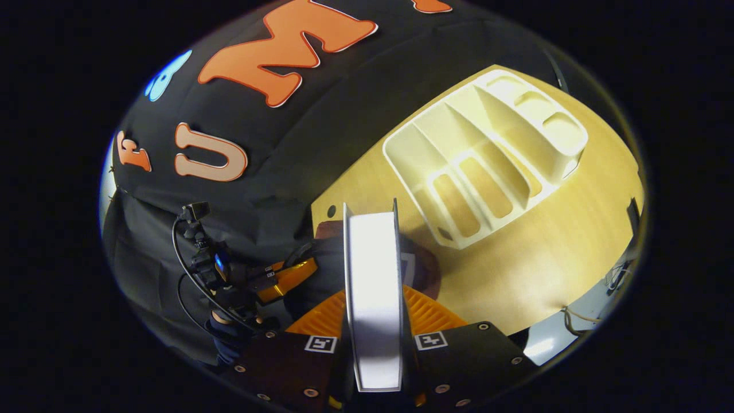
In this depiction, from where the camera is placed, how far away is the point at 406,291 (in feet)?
0.41

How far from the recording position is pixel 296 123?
1.374ft

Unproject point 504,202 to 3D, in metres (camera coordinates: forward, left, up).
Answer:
(0.285, -0.264, 0.018)

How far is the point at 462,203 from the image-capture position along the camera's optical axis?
356 mm

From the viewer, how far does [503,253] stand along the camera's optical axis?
0.873 feet

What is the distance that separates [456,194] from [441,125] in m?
0.17

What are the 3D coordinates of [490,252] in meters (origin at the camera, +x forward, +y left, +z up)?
(0.286, -0.233, -0.088)

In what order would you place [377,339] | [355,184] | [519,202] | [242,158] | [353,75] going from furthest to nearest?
[355,184] > [242,158] > [353,75] > [519,202] > [377,339]

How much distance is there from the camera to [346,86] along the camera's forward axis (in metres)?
0.36

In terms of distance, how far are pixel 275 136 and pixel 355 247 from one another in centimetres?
47.9

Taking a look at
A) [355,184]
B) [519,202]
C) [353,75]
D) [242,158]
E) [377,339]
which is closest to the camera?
[377,339]

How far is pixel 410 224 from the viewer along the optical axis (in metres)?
0.46

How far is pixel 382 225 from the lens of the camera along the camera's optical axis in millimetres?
125

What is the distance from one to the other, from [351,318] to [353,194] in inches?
22.28

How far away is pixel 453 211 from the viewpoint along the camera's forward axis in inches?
14.37

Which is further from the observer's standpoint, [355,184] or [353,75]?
[355,184]

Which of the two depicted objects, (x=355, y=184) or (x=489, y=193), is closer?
(x=489, y=193)

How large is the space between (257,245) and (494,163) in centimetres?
94.4

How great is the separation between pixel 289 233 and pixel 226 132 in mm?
569

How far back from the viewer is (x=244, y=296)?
0.18 metres

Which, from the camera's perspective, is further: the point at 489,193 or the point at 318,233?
the point at 318,233

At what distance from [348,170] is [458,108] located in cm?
49.6

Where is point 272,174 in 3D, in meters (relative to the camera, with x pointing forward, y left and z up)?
(0.567, 0.334, 0.143)
